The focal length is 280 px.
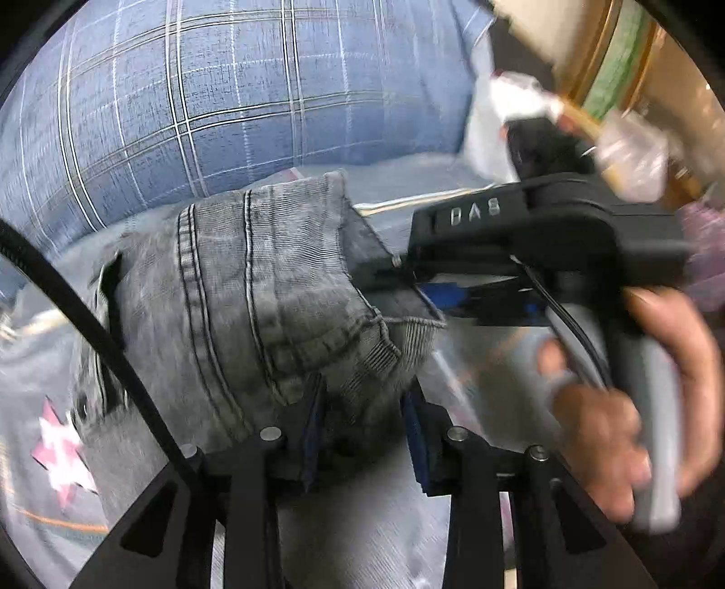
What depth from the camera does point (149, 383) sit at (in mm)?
129

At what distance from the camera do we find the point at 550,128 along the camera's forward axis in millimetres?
95

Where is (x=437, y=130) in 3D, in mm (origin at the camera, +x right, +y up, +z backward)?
(147, 349, -443)

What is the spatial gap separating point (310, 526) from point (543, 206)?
196 mm

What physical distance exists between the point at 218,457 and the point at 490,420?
19.5cm

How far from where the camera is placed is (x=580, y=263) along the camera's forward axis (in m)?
0.077

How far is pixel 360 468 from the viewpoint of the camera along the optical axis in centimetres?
15.6

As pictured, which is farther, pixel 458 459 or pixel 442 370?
pixel 442 370

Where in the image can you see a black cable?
(90,326)

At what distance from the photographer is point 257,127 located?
0.946 feet

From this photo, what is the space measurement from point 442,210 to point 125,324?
20.2cm

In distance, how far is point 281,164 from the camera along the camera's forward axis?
0.346 meters

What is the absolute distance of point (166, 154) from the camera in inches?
9.32

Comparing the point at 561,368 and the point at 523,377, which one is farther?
the point at 523,377

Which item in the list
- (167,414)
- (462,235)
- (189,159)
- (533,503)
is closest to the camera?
(533,503)

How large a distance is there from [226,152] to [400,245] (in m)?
0.255

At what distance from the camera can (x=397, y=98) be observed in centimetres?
36.1

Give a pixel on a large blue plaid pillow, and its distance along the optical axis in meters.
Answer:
(204, 104), 0.227 meters

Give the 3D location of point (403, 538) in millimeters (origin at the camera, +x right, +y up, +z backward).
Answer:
(27, -149, -136)
